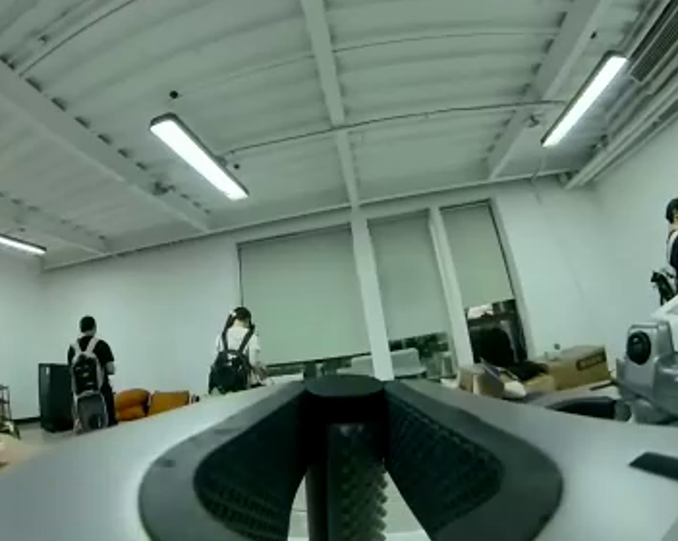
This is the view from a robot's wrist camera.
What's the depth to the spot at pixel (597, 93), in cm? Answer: 150.1 centimetres.
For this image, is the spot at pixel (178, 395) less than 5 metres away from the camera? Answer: Yes.
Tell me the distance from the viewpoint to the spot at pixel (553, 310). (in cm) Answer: 297.7 centimetres.
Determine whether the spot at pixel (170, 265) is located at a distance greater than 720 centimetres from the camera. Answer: No.
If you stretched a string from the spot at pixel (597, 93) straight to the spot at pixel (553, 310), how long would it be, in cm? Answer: 238.1 centimetres.
